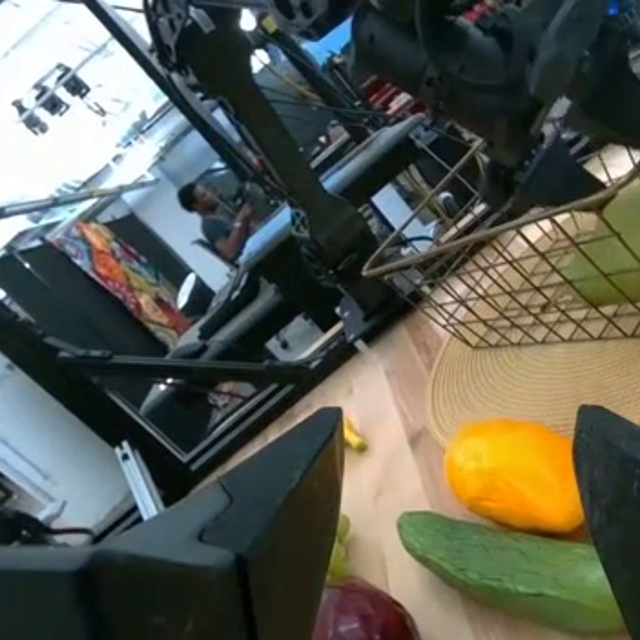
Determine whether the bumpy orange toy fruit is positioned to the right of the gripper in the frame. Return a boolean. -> True
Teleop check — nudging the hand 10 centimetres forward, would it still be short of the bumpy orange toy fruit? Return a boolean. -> True
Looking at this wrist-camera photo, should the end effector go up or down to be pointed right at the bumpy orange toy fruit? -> Down.
